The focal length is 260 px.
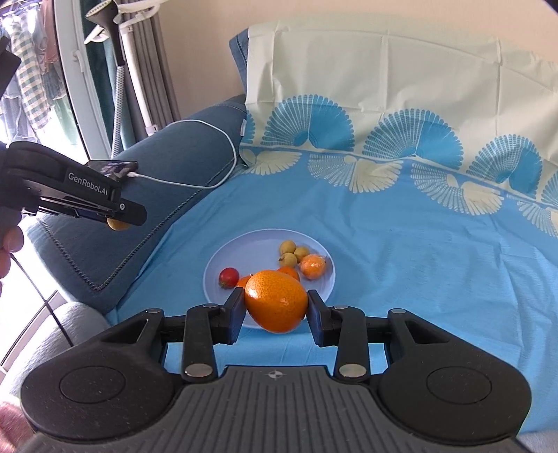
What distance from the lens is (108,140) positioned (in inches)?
33.54

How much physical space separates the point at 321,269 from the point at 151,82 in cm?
97.7

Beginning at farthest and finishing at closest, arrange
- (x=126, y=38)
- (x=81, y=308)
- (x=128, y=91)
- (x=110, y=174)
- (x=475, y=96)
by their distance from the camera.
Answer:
(x=128, y=91), (x=126, y=38), (x=475, y=96), (x=110, y=174), (x=81, y=308)

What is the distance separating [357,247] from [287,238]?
0.397 feet

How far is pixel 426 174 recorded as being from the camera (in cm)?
54.4

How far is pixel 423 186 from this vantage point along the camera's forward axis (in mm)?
537

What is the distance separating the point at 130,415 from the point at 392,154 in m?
0.687

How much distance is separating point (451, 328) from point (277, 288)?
0.301 meters

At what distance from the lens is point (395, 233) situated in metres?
0.440

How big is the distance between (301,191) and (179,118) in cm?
80.2

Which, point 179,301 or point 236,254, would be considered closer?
point 179,301

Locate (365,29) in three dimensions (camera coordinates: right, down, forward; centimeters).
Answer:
(21.8, -50.5, 46.9)

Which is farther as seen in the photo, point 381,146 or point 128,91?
point 128,91

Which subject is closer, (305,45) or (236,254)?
(236,254)

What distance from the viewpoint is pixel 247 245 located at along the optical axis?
1.442 feet

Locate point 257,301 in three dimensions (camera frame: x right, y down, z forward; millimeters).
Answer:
(-9, 32, 118)

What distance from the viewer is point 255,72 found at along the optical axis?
0.619 metres

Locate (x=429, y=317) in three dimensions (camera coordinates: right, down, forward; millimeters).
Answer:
(210, 116, 301)

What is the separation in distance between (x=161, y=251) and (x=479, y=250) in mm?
597

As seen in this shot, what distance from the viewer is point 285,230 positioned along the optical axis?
44.2 cm

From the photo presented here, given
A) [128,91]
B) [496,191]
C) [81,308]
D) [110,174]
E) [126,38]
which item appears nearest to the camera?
[81,308]

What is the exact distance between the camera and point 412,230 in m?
0.439

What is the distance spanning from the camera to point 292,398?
0.159 ft
